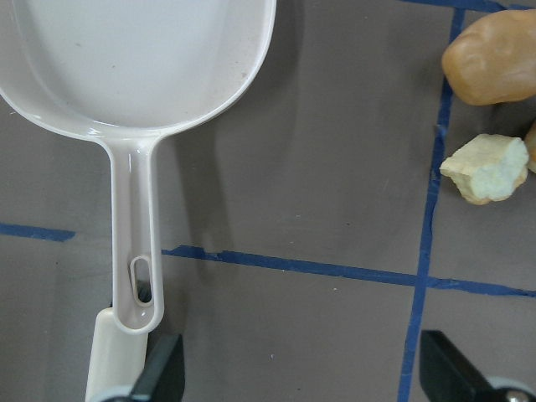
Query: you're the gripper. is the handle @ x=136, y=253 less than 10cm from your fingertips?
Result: Nope.
